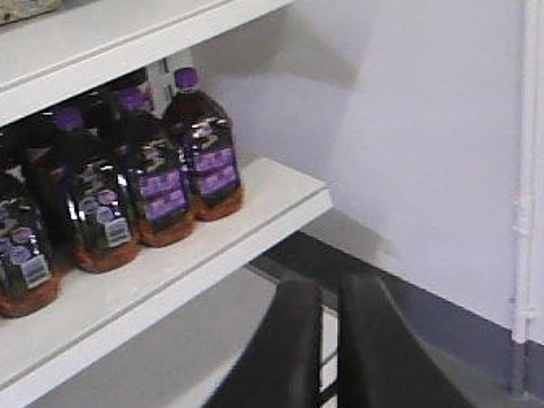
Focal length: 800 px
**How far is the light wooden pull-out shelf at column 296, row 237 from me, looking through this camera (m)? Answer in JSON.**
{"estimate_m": null}

